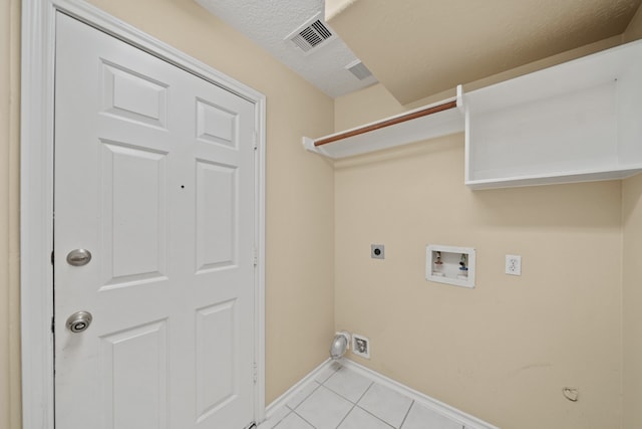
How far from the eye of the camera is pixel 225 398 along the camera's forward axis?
1.29 m

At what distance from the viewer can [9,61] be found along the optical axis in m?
0.74

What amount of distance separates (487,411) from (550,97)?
185 centimetres

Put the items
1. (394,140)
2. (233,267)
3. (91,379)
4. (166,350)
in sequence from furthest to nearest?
(394,140), (233,267), (166,350), (91,379)

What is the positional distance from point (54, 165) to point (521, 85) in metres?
2.03

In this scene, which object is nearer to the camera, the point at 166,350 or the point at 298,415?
the point at 166,350

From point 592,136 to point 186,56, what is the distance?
6.71 feet

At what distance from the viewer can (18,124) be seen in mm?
750

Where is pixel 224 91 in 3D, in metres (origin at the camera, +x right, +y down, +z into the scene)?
(-0.56, -0.71, 1.30)

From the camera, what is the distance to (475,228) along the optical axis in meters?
1.42

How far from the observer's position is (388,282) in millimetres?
1782

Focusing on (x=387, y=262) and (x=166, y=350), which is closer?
(x=166, y=350)

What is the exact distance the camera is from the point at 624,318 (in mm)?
1052

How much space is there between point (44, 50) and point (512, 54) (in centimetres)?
204

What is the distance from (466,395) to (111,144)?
2377 mm

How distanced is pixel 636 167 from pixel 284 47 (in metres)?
1.84

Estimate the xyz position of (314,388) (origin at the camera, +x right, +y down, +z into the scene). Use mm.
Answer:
(-51, 1346, 1729)

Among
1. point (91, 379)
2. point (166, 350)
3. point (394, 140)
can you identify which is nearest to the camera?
point (91, 379)

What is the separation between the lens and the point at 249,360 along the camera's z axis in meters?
1.40

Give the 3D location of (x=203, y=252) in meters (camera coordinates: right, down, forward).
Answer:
(-0.64, 0.21, 1.20)

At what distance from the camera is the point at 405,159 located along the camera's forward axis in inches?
66.9

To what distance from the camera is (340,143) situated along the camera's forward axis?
1785 millimetres

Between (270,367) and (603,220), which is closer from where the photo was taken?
(603,220)
